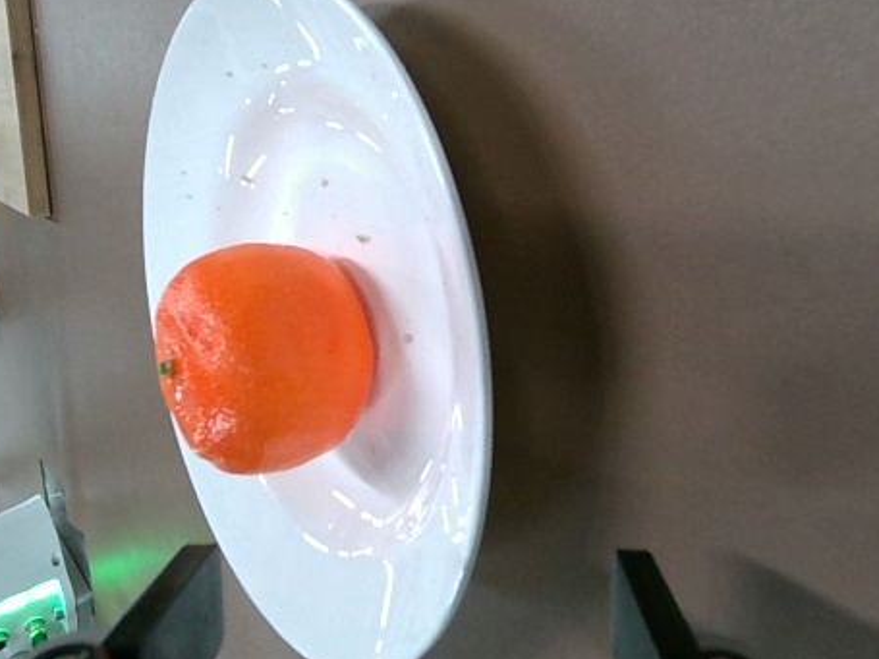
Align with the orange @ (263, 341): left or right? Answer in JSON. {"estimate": "left"}
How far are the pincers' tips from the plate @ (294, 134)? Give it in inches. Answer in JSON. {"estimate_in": 6.4}
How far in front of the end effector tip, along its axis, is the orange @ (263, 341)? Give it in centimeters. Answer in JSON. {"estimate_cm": 5.9}
